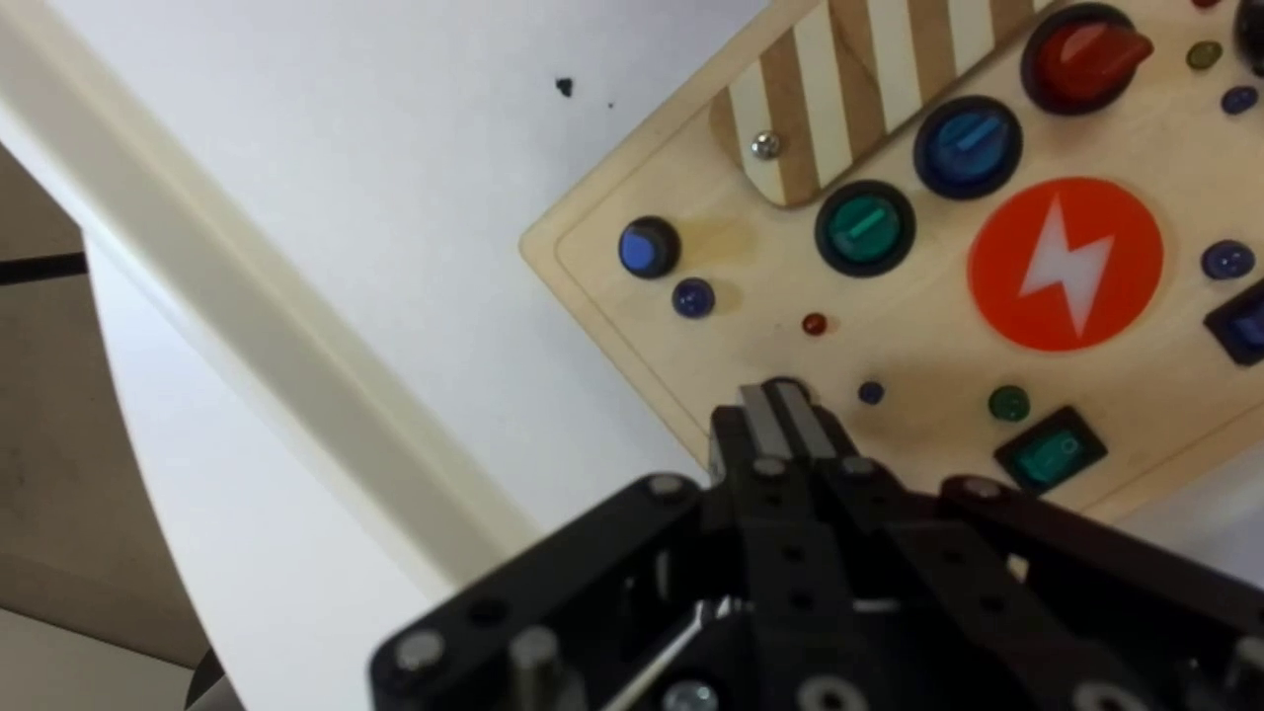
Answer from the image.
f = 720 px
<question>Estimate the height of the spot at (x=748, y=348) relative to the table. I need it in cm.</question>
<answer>About 3.3 cm</answer>
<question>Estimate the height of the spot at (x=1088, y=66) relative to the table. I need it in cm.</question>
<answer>About 4.1 cm</answer>
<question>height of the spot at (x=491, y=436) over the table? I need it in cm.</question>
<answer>About 0.0 cm</answer>
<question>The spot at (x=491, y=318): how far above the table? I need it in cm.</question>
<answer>About 0.0 cm</answer>
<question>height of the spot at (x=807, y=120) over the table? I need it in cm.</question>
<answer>About 3.8 cm</answer>
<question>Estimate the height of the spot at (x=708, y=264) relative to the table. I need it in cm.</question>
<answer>About 3.3 cm</answer>
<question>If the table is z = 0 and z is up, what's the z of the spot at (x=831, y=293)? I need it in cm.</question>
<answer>About 3.3 cm</answer>
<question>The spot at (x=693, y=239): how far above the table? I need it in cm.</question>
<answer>About 3.3 cm</answer>
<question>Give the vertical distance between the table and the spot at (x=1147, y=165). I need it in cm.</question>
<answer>About 3.3 cm</answer>
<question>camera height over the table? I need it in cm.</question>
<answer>About 21.5 cm</answer>
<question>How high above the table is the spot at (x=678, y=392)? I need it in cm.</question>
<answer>About 3.2 cm</answer>
